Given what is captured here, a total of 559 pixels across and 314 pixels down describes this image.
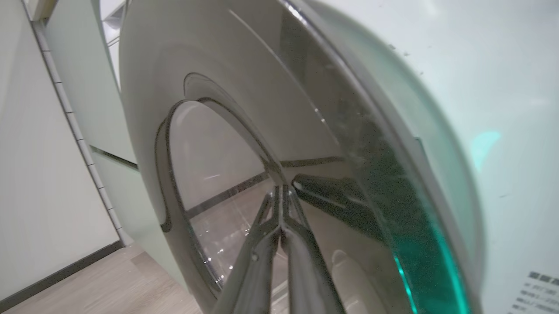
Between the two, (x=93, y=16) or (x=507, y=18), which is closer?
(x=507, y=18)

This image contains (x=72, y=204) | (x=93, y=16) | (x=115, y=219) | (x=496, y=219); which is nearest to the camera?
(x=496, y=219)

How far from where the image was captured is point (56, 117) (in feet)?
2.451

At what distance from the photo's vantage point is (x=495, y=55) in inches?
3.74

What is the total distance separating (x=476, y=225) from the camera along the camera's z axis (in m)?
0.123

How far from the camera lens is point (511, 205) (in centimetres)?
10.8

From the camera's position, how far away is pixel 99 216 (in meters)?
0.943

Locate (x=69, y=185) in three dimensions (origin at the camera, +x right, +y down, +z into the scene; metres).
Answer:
(-0.847, 0.110, 0.830)

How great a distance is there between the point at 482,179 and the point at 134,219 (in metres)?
0.884

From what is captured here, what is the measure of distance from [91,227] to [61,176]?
0.270 meters

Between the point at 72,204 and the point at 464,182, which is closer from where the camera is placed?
the point at 464,182

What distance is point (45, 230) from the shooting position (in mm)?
789

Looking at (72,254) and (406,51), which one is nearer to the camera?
(406,51)

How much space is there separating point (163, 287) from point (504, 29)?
3.379 ft

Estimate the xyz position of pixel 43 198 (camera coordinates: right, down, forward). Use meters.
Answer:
(-0.898, 0.153, 0.768)

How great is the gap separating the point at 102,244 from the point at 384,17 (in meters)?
1.334

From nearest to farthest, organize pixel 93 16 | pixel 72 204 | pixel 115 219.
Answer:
pixel 93 16 → pixel 72 204 → pixel 115 219

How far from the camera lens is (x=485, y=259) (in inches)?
4.89

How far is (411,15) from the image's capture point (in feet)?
0.362

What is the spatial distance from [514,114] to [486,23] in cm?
4.5

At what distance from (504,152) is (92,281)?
1.257 metres

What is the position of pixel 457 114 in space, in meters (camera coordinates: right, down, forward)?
(0.095, -0.023, 0.110)

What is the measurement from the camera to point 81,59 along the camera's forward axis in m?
0.491
